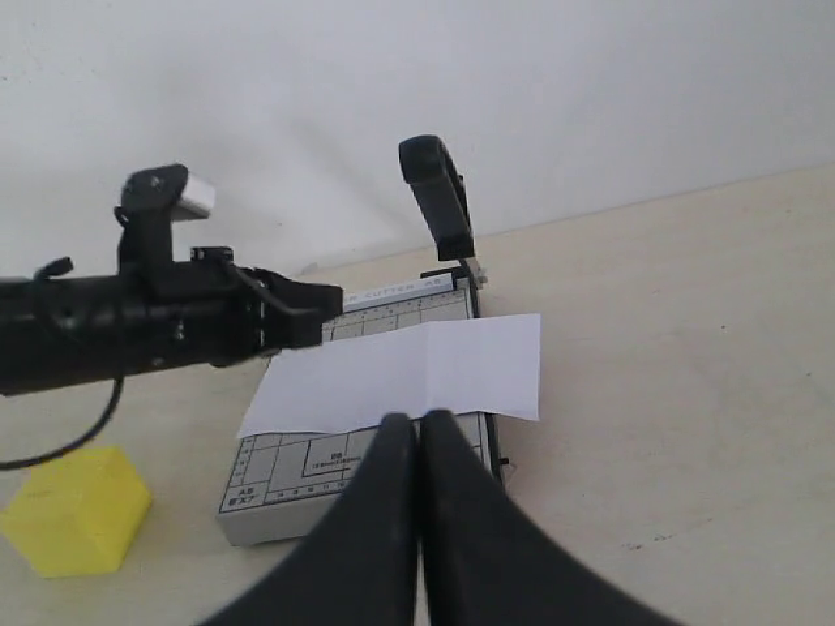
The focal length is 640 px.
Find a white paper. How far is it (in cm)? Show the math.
Pixel: (465, 365)
Endpoints: (262, 384), (539, 366)
Size in pixels = √((539 − 262)² + (384 − 366)²) = 278 px
Physical size ≈ 21.7 cm
Distance = focal length × physical size / size in pixels = 640 × 21.7 / 278 = 50.0 cm
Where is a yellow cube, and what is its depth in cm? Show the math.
Pixel: (73, 518)
Endpoints: (40, 466), (121, 561)
Size in pixels = √((121 − 40)² + (561 − 466)²) = 125 px
Physical size ≈ 8.7 cm
Distance = focal length × physical size / size in pixels = 640 × 8.7 / 125 = 44.5 cm
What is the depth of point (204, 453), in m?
0.516
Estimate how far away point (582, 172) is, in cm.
64.7
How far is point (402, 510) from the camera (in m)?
0.084
